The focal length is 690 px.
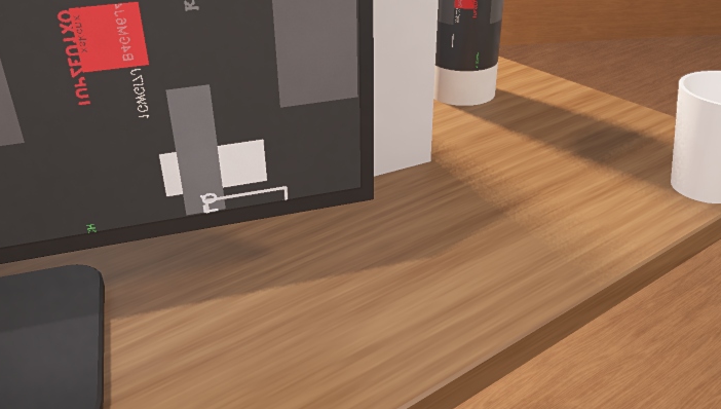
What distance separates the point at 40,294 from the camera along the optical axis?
1.553 ft

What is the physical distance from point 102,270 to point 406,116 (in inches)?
11.38

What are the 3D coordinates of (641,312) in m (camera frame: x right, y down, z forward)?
(0.707, 0.273, 1.759)

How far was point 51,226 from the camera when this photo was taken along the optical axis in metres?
0.391

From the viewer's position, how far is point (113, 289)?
0.494m

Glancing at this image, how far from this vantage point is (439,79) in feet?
2.525

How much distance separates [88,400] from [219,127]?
173 mm

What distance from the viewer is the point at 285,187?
1.395ft

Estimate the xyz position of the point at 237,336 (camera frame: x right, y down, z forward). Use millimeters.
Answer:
(-81, 87, 450)

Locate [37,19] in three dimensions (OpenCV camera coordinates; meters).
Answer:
(-0.160, -0.092, 0.334)

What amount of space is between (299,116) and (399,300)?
6.09 inches

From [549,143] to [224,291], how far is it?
1.206 feet

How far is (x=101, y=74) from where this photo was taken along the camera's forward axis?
357 mm

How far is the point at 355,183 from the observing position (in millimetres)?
440

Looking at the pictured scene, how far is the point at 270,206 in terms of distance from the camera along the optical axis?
0.429m

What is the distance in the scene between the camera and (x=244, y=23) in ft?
1.204

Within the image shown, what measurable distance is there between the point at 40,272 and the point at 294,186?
21.3 cm

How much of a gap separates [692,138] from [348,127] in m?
0.315
